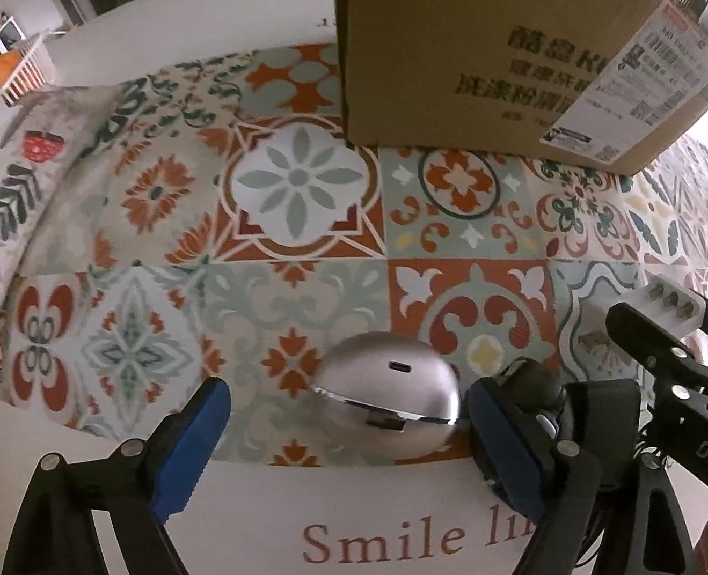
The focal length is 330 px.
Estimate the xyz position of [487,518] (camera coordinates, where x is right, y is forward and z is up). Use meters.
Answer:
(0.069, 0.129, -0.118)

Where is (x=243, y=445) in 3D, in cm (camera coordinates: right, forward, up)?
(-5.3, 13.8, -7.5)

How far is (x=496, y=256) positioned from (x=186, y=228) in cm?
17.2

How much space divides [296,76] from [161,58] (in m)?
0.159

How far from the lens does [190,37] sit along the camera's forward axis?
0.751 ft

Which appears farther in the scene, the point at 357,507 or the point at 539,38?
the point at 357,507

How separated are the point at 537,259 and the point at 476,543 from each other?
0.159m

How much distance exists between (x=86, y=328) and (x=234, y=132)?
15.5cm

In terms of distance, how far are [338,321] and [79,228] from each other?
0.634 ft

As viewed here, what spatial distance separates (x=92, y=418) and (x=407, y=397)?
177 mm

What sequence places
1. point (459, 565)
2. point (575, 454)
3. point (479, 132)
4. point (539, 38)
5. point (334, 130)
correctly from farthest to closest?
point (334, 130)
point (479, 132)
point (459, 565)
point (539, 38)
point (575, 454)

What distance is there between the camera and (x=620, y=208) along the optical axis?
0.180 meters

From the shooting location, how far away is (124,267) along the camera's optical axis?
16.1cm

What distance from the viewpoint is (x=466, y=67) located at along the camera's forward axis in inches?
4.67

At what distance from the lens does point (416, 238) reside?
6.62 inches

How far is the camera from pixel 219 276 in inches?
6.33

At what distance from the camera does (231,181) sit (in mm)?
176

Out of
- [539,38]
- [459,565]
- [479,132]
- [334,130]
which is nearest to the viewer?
[539,38]

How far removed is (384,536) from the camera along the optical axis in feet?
0.417

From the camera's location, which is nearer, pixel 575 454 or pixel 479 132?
pixel 575 454

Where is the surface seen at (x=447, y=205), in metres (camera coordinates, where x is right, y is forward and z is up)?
(0.052, 0.174, 0.045)

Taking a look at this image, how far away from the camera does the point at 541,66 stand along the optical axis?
0.355ft

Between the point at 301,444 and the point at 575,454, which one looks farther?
the point at 301,444
